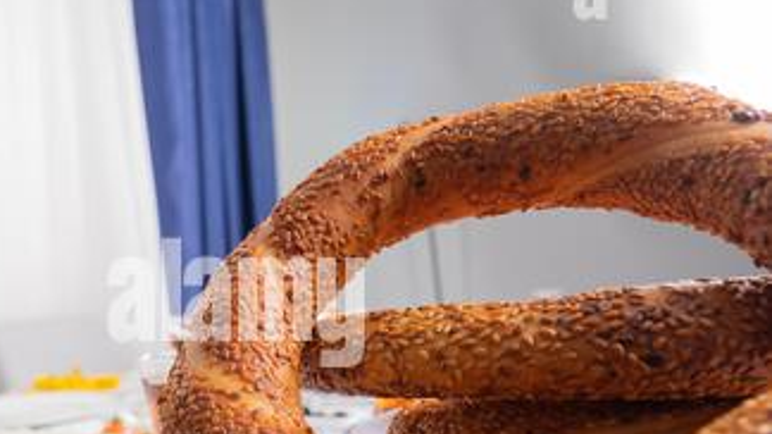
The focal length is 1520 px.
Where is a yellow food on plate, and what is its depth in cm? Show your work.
Position in the image: (75, 382)
Endpoints: (32, 382), (120, 380)
Apparent size = √((120 - 32)² + (382 - 380)²) = 88 px
Actual size ≈ 9.2 cm
Depth = focal length × actual size / apparent size = 1520 × 9.2 / 88 = 158.9 cm
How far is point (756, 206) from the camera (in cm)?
70.5
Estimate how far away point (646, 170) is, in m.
0.749
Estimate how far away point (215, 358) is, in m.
0.723
